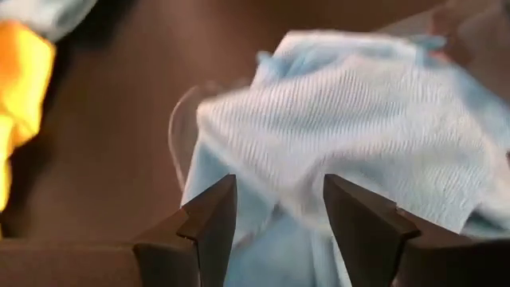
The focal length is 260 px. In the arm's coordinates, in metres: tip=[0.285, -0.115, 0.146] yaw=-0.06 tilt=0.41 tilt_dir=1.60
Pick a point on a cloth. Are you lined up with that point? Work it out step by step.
Cloth: pixel (52, 17)
Where the gripper would land: (273, 173)
Gap right in the image ≈ -0.201 m
Gap up in the image ≈ 0.146 m
Image right, in the arm's axes = (cos(yaw), sin(yaw)) = (cos(-0.06), sin(-0.06)) = (0.998, -0.060)
Image up, in the arm's axes = (-sin(yaw), cos(yaw)) = (0.060, 0.998)
Move = gap right × image right + gap up × image up = -0.201 × (0.998, -0.060) + 0.146 × (0.060, 0.998) = (-0.192, 0.158) m
New position = tip + move = (0.285, -0.115) + (-0.192, 0.158) = (0.093, 0.043) m
Distance to move = √((-0.192)² + 0.158²) = 0.249 m
Lined up (within 0.02 m)? 0.249 ≥ 0.02, so no
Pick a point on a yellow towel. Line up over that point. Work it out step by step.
Yellow towel: pixel (27, 54)
Where the gripper would land: (273, 173)
Gap right in the image ≈ -0.245 m
Gap up in the image ≈ 0.122 m
Image right, in the arm's axes = (cos(yaw), sin(yaw)) = (cos(-0.06), sin(-0.06)) = (0.998, -0.060)
Image up, in the arm's axes = (-sin(yaw), cos(yaw)) = (0.060, 0.998)
Move = gap right × image right + gap up × image up = -0.245 × (0.998, -0.060) + 0.122 × (0.060, 0.998) = (-0.237, 0.136) m
New position = tip + move = (0.285, -0.115) + (-0.237, 0.136) = (0.048, 0.021) m
Distance to move = √((-0.237)² + 0.136²) = 0.273 m
Lined up before moving (within 0.02 m)? 0.273 ≥ 0.02, so no
